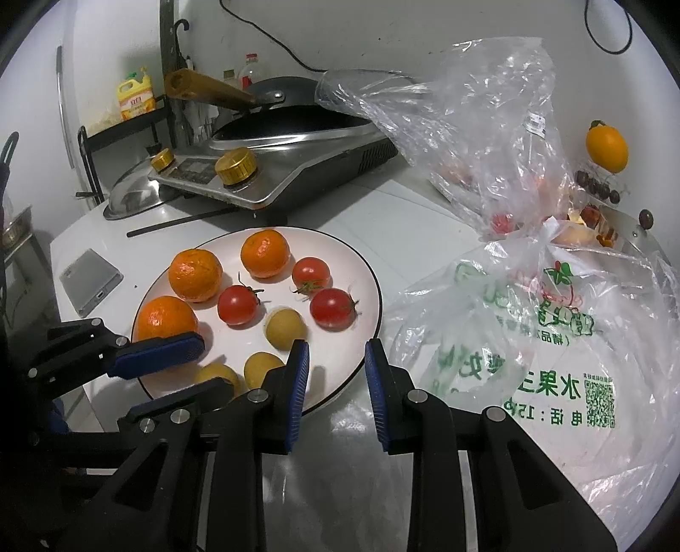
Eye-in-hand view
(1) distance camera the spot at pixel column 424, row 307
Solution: 18.3 centimetres.
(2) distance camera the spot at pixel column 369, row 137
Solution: 31.1 centimetres.
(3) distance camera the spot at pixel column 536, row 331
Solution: 16.6 centimetres.
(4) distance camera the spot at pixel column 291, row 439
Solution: 7.0 centimetres.
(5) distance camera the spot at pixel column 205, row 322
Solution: 17.7 centimetres.
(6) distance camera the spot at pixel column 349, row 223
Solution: 29.3 centimetres.
